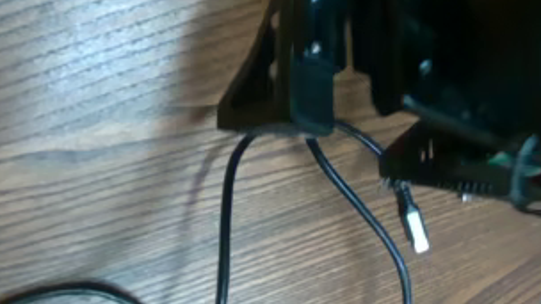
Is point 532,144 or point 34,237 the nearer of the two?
point 532,144

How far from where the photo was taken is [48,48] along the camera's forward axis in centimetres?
26.6

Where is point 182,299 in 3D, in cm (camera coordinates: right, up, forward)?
(-4.6, -7.7, 30.7)

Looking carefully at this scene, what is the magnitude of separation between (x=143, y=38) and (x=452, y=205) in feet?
0.716

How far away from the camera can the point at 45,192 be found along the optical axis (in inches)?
10.77

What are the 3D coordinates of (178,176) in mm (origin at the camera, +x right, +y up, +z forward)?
(-47, -13, 298)

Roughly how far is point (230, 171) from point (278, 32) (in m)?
0.117

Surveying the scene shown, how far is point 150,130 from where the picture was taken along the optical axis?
0.290 m

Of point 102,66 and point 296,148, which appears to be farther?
point 296,148

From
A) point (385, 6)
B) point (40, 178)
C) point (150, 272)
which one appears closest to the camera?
point (385, 6)

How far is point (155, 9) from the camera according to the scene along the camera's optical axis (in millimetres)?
283

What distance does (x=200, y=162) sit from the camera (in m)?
0.302

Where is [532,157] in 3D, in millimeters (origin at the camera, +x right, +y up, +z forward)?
(96, -2, 213)

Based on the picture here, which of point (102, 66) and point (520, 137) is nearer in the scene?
point (520, 137)

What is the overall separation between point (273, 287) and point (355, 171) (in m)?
0.081

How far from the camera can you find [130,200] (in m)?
0.290

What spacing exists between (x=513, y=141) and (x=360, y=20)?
69mm

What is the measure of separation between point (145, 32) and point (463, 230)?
0.235 metres

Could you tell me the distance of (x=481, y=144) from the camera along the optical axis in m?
0.213

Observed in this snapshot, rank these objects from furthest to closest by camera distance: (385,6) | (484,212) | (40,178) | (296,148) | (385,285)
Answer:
(484,212) > (385,285) > (296,148) > (40,178) > (385,6)

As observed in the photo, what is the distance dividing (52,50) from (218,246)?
13.0 cm

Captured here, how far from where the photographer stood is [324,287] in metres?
0.340

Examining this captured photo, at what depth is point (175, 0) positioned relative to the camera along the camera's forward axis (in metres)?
0.287
